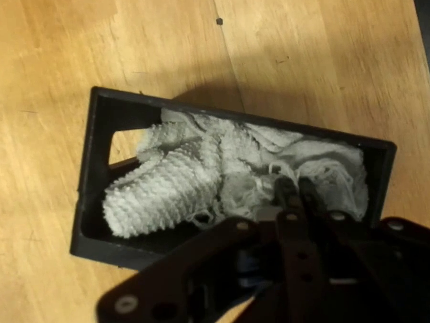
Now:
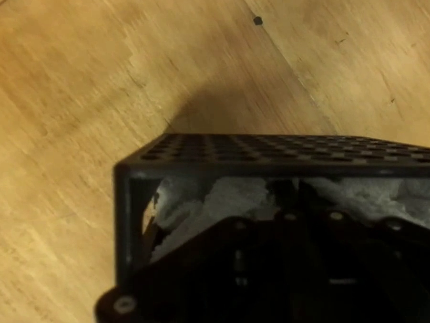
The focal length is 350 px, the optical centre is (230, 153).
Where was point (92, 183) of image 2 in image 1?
[55, 95]
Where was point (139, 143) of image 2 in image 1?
[99, 81]
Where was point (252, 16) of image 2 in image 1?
[216, 17]
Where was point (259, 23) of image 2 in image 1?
[219, 23]
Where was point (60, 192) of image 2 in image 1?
[31, 92]
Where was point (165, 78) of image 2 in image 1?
[134, 39]
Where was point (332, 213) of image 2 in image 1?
on the gripper
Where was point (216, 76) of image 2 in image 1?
[172, 52]
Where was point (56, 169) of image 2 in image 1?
[35, 75]
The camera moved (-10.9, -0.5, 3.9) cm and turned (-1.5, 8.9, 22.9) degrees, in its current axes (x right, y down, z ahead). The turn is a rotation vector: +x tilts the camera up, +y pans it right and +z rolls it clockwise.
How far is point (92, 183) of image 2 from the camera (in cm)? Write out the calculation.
In image 1: (55, 95)
Lens distortion: small
With the camera's turn undone = (55, 95) rotated by (1.5, -8.9, -22.9) degrees = (-31, 171)
Disparity in x = -31 − 92 = -123 px
Pixels from centre = -31 − 230 = -261 px
Depth = (focal length × move right − pixels from centre × move ahead) ÷ disparity = (350 × (-10.9) − (-261) × 3.9) ÷ (-123) = (-3815 − (-1017.9)) ÷ (-123) = -2797.1 ÷ (-123) = 22.7 cm
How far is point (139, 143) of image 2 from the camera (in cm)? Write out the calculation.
In image 1: (99, 81)
Lens distortion: small
With the camera's turn undone = (99, 81) rotated by (1.5, -8.9, -22.9) degrees = (12, 138)
Disparity in x = 12 − 139 = -127 px
Pixels from centre = 12 − 230 = -218 px
Depth = (focal length × move right − pixels from centre × move ahead) ÷ disparity = (350 × (-10.9) − (-218) × 3.9) ÷ (-127) = (-3815 − (-850.2)) ÷ (-127) = -2964.8 ÷ (-127) = 23.3 cm
